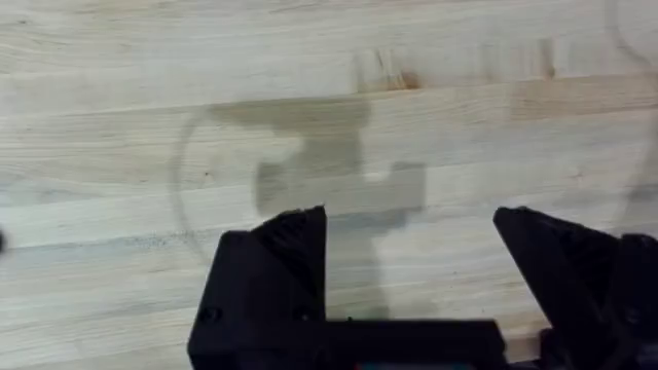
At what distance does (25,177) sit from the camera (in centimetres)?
40.2

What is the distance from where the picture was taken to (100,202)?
413mm

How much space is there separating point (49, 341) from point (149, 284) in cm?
13.1

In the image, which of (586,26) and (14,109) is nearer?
(14,109)

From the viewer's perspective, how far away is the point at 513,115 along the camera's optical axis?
0.445 m

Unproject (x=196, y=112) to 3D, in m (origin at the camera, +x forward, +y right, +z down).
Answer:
(0.410, -0.141, -0.083)

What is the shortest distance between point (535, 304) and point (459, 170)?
206 millimetres

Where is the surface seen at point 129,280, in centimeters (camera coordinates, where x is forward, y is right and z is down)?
(42.7, -22.5, 10.4)

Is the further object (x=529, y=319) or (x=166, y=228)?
(x=529, y=319)

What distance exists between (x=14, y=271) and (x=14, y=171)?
0.368 feet

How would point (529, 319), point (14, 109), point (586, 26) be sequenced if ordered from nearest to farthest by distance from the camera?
point (14, 109) → point (586, 26) → point (529, 319)

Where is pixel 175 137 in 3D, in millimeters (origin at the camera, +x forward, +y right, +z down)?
(411, -166, -57)

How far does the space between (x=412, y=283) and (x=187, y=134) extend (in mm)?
318

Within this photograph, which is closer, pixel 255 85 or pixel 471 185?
pixel 255 85

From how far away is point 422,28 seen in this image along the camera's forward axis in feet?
1.384

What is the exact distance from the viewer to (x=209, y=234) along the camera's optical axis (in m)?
0.429

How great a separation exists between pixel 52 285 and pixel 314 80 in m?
0.372

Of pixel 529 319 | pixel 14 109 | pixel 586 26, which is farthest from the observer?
pixel 529 319

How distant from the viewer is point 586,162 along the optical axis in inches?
18.22

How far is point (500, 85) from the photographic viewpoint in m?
0.439

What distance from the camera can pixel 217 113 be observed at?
16.23 inches

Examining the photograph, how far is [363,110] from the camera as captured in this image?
1.401ft

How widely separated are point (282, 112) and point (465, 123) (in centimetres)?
21.4
